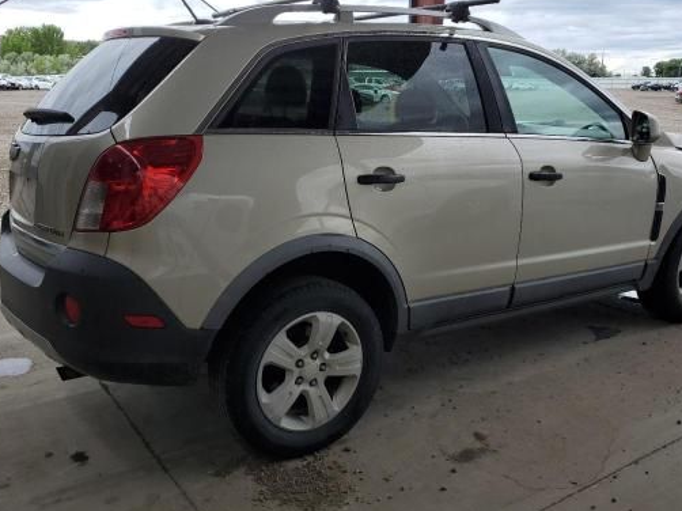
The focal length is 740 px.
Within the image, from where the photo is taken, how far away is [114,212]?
2591 mm

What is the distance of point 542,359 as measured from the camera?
4089mm

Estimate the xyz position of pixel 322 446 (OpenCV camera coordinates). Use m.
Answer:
(-0.08, 0.80, 3.12)

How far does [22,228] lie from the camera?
10.2ft

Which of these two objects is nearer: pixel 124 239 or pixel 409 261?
pixel 124 239

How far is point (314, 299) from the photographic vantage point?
115 inches

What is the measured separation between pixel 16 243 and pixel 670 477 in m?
2.85

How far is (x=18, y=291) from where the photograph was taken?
2981 millimetres

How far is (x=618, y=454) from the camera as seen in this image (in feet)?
9.99

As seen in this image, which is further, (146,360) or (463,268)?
(463,268)

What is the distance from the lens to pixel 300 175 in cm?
285

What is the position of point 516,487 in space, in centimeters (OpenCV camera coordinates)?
(68, 89, 283)

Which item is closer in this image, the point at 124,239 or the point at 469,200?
the point at 124,239

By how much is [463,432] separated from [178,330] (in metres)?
1.38

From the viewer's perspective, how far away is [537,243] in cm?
366

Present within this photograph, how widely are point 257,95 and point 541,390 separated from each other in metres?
2.04

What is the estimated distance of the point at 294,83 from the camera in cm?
297

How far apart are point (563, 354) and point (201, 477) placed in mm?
2216

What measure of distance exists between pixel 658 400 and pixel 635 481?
828 mm

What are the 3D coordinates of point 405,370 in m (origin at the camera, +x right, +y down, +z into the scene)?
(0.35, 0.62, 3.98)

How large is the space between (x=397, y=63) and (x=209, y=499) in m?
1.99
